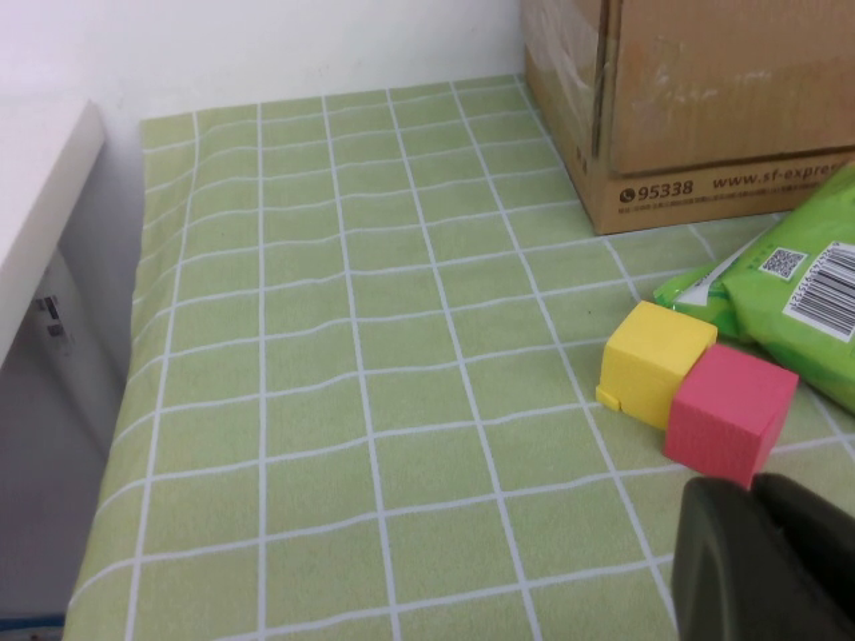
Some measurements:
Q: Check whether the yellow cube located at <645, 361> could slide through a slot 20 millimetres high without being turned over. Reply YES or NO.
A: NO.
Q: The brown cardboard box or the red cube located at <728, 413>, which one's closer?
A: The red cube.
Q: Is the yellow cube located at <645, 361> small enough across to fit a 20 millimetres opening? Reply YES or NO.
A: NO.
